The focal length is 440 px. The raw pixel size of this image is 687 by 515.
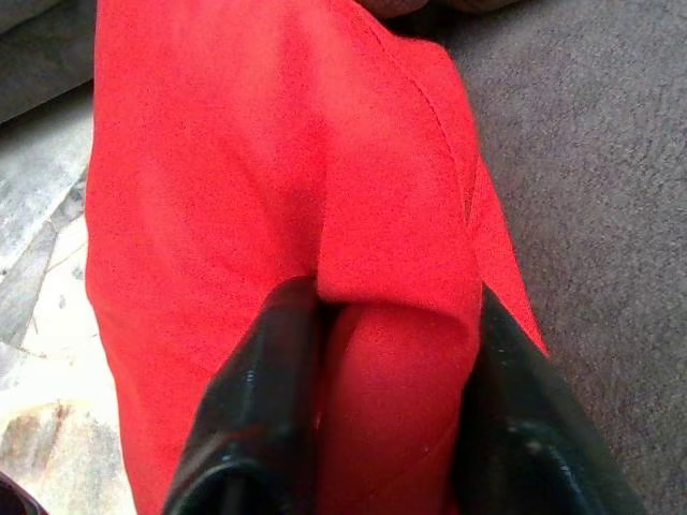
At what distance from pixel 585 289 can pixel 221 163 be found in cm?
9.7

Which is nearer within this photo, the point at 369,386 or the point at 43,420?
the point at 369,386

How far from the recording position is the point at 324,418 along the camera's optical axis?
6.4cm

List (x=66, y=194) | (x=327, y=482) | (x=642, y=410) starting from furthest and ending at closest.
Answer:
(x=66, y=194)
(x=642, y=410)
(x=327, y=482)

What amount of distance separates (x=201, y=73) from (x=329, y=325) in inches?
3.52

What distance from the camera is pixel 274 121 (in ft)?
0.312

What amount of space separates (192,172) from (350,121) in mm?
63

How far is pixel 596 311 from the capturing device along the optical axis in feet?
0.342

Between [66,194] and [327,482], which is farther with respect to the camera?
[66,194]

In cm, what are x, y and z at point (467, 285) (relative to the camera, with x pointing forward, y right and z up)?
(6.7, 2.0, -0.5)

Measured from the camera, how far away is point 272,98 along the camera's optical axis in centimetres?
9.7

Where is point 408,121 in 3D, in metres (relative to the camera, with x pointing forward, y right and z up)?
(0.076, 0.012, 0.023)

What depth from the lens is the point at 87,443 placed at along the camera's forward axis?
22.49 inches

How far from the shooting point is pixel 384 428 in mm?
63

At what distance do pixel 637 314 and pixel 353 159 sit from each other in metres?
0.081

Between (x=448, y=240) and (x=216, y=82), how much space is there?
8.2cm

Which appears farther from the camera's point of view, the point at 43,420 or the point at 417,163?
the point at 43,420

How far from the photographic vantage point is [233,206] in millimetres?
111

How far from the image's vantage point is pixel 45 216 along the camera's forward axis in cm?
77.3

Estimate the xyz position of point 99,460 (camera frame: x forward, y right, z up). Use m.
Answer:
(0.556, -0.312, -0.265)

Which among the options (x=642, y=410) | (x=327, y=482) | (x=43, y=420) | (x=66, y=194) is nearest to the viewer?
(x=327, y=482)

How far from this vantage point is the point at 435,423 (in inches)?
2.44

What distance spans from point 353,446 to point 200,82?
10.6 cm
